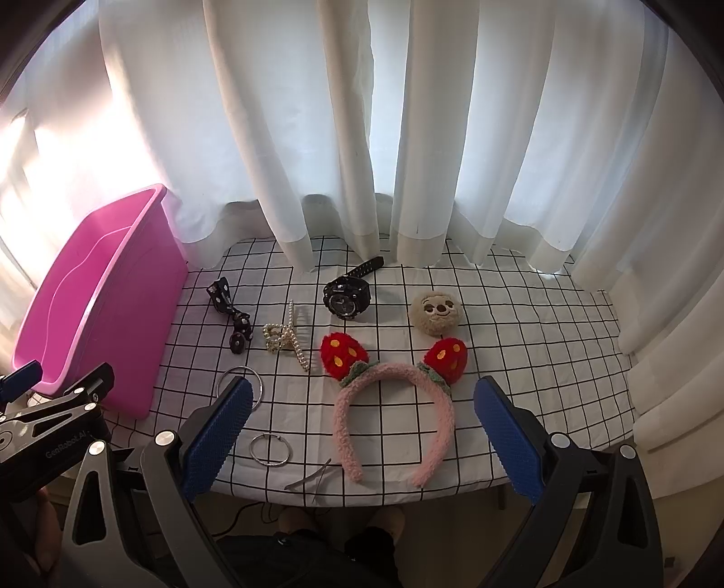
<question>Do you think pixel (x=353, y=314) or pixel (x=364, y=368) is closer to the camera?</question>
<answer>Pixel (x=364, y=368).</answer>
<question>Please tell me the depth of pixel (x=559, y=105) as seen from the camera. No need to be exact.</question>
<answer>259 millimetres.</answer>
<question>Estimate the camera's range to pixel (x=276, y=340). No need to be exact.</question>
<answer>356 millimetres.</answer>
